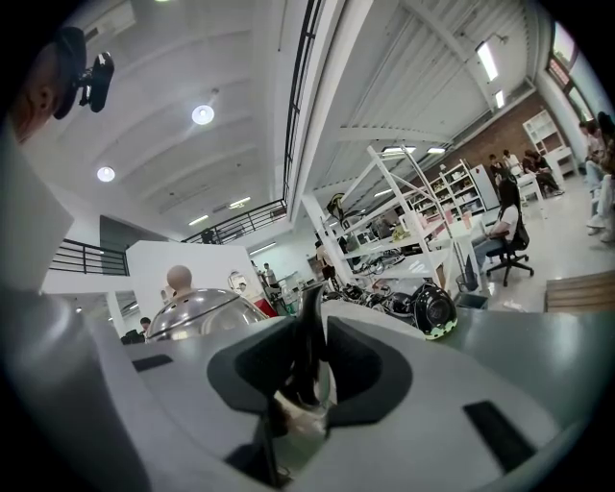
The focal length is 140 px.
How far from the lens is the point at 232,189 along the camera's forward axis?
21.256 feet

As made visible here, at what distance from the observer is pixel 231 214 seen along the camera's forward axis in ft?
25.988

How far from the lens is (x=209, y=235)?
196.34 inches

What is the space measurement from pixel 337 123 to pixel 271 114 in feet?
9.890

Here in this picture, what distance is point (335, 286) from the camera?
2.859 meters

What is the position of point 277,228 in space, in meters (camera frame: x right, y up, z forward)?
(-1.208, 0.663, 5.263)

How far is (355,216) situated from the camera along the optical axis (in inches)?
94.62

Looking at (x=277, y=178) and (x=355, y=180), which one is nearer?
(x=355, y=180)

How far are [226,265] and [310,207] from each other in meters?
2.577

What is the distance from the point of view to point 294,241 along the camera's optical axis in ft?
20.923

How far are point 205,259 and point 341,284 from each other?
3.398m

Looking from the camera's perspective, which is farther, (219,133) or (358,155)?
(219,133)

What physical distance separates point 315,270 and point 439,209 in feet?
17.706

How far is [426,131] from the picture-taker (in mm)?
2462

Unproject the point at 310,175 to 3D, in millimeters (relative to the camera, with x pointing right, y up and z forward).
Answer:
(15, 1319, 2550)

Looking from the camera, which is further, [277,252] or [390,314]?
[277,252]

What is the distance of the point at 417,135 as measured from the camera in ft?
8.198
